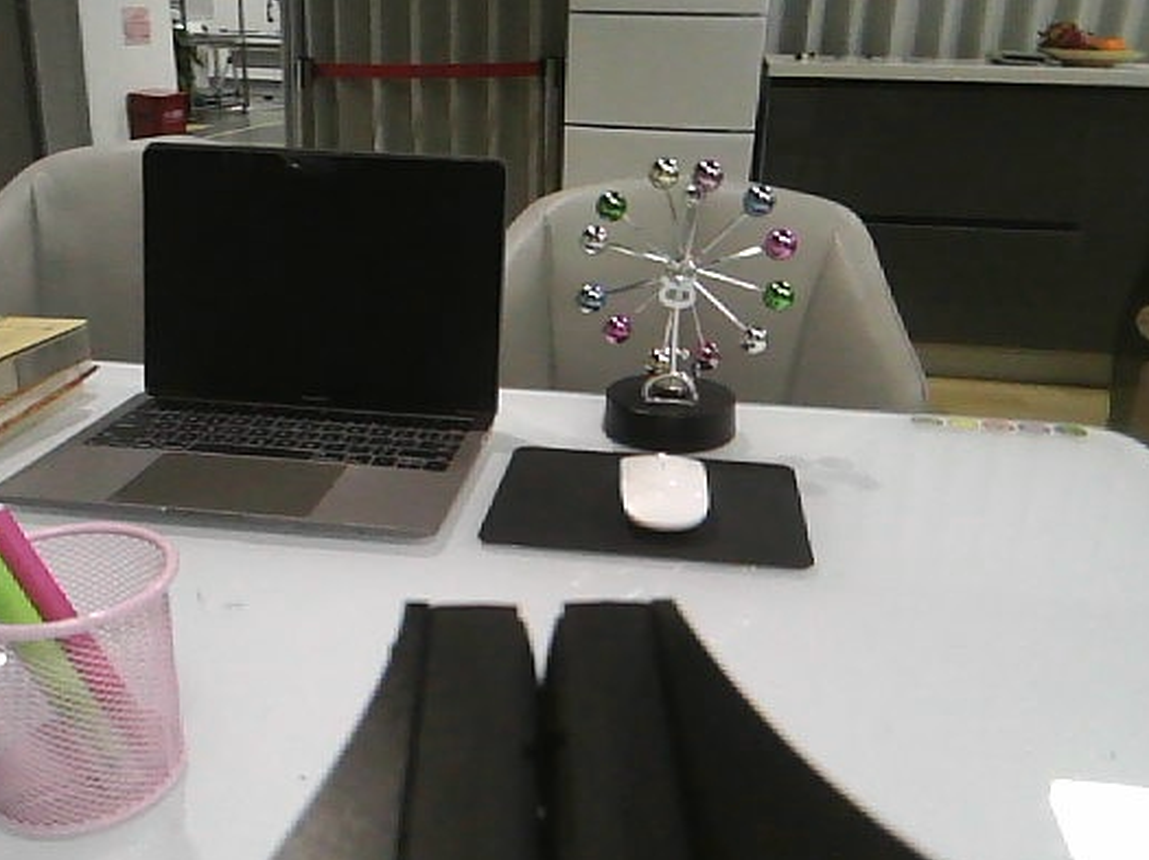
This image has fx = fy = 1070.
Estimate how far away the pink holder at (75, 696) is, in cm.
45.3
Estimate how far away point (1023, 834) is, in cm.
44.6
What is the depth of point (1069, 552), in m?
0.69
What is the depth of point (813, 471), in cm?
79.7
